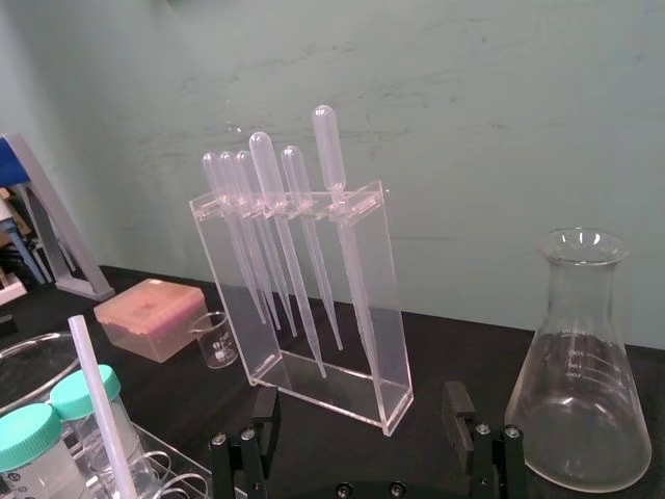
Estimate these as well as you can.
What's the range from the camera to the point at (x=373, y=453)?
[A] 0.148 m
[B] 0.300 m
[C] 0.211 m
[B]
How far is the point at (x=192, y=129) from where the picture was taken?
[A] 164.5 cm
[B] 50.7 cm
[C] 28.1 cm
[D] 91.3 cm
[D]
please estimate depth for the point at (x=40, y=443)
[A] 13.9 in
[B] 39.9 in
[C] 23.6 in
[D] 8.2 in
[D]
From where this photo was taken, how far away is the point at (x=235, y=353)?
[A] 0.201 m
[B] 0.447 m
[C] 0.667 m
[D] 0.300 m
[B]
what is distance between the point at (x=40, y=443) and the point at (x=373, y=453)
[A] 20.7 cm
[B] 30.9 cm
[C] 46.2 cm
[A]
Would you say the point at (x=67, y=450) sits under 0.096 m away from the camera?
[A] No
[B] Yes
[A]
